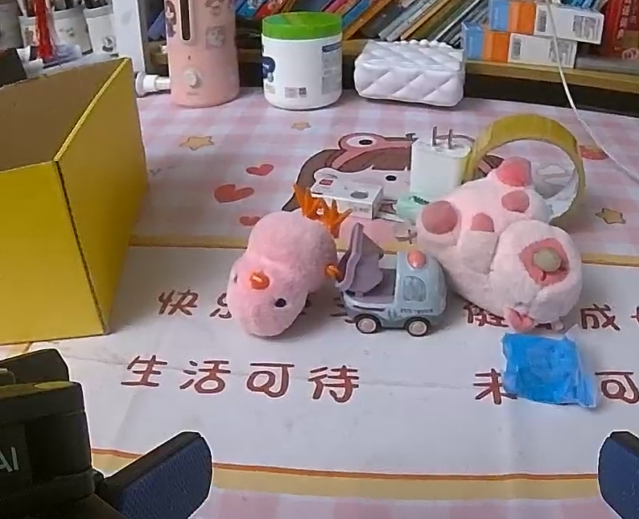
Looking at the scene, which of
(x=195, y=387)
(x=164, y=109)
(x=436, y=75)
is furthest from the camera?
(x=164, y=109)

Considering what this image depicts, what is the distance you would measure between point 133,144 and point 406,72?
1.053 ft

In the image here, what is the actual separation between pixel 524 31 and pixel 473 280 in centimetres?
48.2

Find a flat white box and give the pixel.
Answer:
(348, 195)

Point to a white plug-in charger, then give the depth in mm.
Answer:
(436,166), 455 mm

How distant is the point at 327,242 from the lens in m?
0.346

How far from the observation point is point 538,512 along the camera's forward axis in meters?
0.244

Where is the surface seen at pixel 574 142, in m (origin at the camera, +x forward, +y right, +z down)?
(0.422, 0.191, -0.092)

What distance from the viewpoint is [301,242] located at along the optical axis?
0.339 m

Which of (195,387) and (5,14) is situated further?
(5,14)

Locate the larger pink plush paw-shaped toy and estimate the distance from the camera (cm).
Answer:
[505, 251], 32.6 cm

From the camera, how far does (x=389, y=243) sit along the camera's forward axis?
435 mm

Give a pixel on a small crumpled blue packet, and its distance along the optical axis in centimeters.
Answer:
[545, 372], 29.7 centimeters

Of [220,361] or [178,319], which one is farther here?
[178,319]

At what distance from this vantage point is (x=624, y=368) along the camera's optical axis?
316mm

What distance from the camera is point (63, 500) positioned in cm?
7.8

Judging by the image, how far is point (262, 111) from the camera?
26.38 inches

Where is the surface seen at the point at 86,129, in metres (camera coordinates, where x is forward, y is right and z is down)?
(0.349, -0.146, -0.081)

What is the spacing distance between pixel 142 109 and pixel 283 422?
0.521 meters

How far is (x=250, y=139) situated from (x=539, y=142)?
0.300 meters

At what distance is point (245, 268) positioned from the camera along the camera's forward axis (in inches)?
13.32
